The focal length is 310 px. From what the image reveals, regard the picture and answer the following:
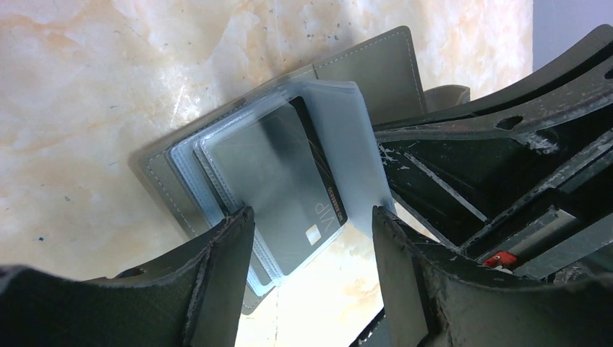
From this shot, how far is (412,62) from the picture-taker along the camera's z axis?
0.18m

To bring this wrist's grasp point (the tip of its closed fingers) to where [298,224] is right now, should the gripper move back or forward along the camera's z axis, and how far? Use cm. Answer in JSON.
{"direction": "forward", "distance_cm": 2.0}

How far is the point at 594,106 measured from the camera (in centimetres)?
9.9

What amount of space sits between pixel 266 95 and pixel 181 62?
4.0cm

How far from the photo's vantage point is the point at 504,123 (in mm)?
121

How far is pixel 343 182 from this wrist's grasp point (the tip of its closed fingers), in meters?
0.03

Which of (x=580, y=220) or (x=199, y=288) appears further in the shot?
(x=580, y=220)

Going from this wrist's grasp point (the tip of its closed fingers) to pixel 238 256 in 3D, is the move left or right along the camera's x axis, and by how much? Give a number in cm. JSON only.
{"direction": "left", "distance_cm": 2.8}

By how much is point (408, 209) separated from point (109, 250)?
139 millimetres

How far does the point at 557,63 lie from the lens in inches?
5.07

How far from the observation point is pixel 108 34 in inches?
4.68

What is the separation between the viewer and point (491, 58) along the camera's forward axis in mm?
330

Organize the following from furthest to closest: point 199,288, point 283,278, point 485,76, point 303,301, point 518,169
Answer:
point 485,76 > point 303,301 > point 283,278 > point 518,169 > point 199,288

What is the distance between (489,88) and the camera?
1.104ft

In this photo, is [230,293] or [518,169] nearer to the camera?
[230,293]

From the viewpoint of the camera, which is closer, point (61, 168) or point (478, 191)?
point (61, 168)

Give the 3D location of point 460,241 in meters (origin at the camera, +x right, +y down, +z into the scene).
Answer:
(0.072, 0.033, 0.150)

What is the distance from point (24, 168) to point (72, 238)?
0.03 m

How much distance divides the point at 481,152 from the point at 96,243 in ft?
0.54

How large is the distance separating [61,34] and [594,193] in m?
0.20

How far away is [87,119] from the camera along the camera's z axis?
0.389ft

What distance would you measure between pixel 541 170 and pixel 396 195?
0.06 metres

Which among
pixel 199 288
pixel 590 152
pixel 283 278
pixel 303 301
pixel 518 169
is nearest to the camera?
pixel 199 288

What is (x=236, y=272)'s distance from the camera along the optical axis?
4.58 inches

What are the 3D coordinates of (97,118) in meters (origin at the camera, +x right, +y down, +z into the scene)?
(-0.083, -0.022, 0.120)

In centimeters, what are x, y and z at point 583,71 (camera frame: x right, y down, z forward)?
(10.3, -3.9, 11.7)

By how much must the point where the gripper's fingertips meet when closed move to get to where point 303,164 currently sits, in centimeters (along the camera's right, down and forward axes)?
(-0.4, -2.4, 1.4)
